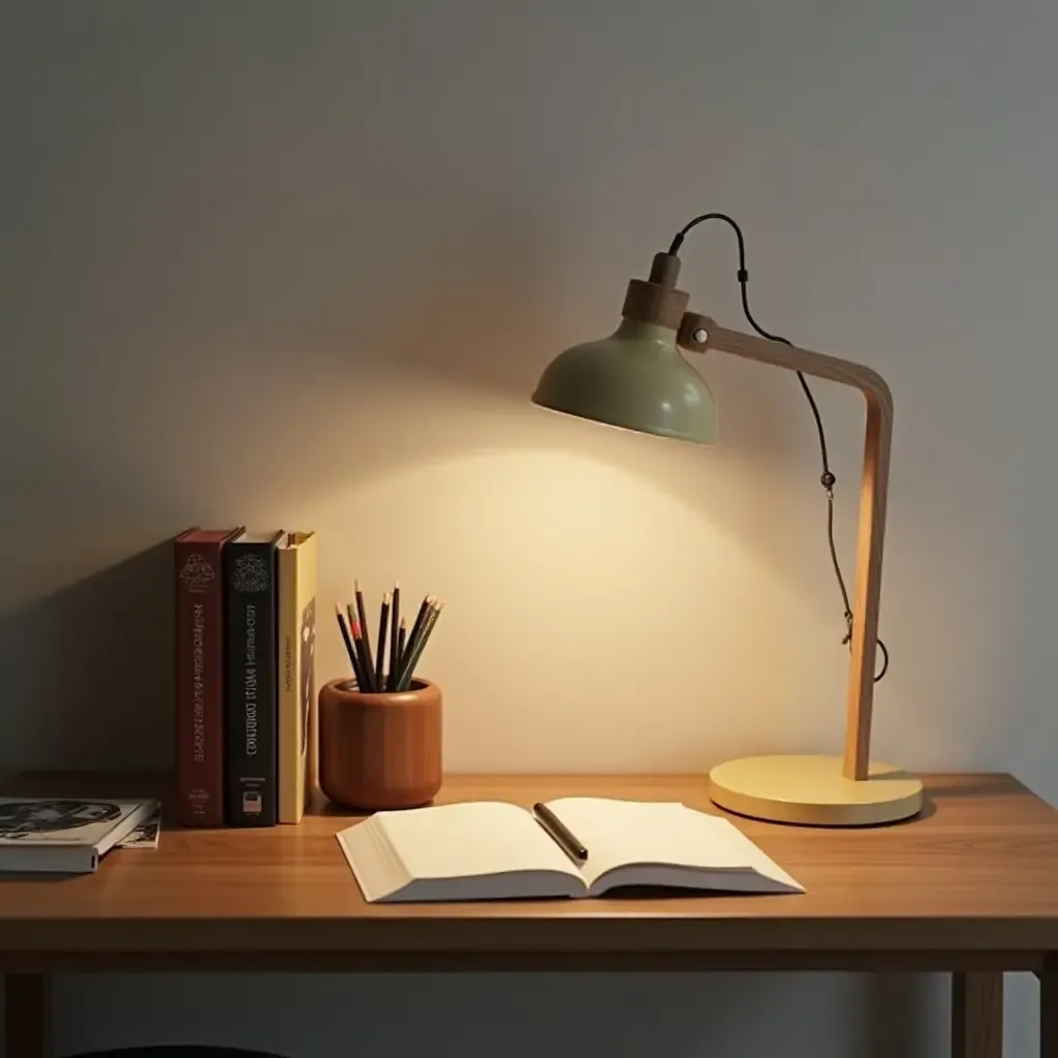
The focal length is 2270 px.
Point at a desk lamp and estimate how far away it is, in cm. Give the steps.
Pixel: (689, 411)
Endpoints: (655, 255), (875, 822)
Apparent span = √((875 - 655)² + (822 - 255)²) = 608 px
Real span ≈ 49.5 cm
Depth = focal length · real span / apparent span = 2270 · 49.5 / 608 = 184.8 cm
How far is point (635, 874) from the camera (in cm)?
167.6
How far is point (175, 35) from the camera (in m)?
1.96
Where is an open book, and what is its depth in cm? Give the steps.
Pixel: (543, 864)
Endpoints: (344, 850), (801, 889)
Apparent span = √((801 - 344)² + (889 - 850)²) = 459 px
Real span ≈ 34.7 cm
Depth = focal length · real span / apparent span = 2270 · 34.7 / 459 = 171.6 cm
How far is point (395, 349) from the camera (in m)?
2.00
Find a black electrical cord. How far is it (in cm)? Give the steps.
Pixel: (811, 403)
Endpoints: (713, 213), (888, 670)
Apparent span = √((888 - 713)² + (670 - 213)²) = 489 px
Real span ≈ 43.1 cm
Depth = focal length · real span / apparent span = 2270 · 43.1 / 489 = 200.1 cm
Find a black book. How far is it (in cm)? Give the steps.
Pixel: (252, 678)
Endpoints: (252, 532), (252, 825)
Apparent span = 825 - 532 = 293 px
Real span ≈ 23.7 cm
Depth = focal length · real span / apparent span = 2270 · 23.7 / 293 = 183.6 cm
